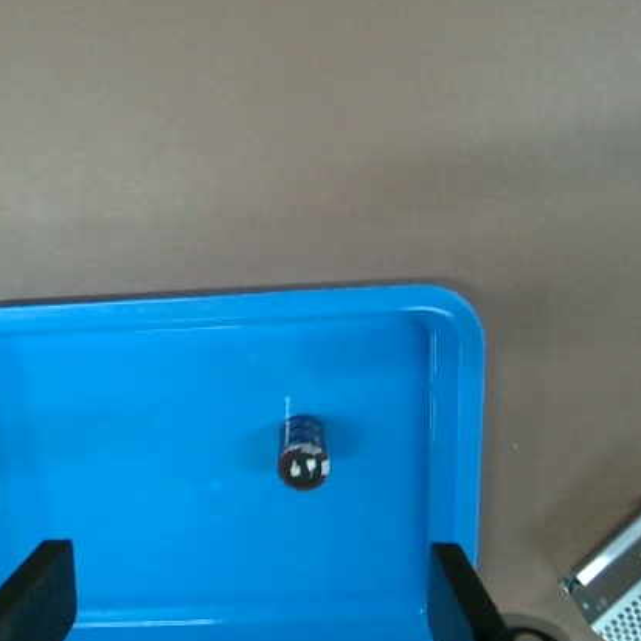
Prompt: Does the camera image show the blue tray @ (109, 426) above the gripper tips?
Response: yes

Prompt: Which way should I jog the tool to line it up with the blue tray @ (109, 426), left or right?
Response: left

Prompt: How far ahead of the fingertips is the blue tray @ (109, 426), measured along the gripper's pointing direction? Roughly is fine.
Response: 22 centimetres

